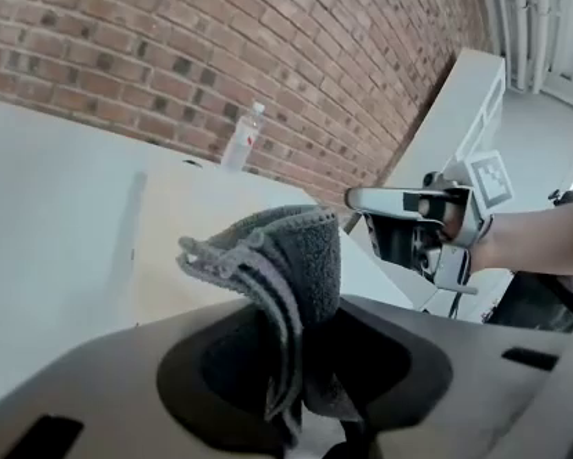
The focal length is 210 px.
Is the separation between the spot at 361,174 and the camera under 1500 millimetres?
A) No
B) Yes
B
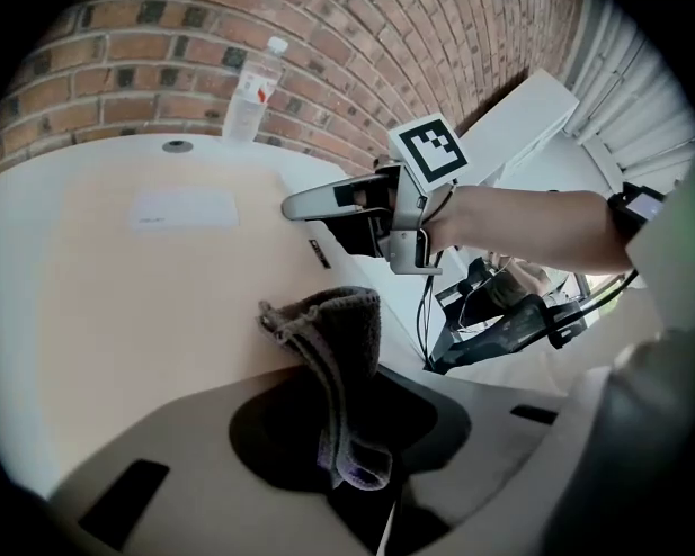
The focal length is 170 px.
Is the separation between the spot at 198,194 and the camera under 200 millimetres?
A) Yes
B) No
A
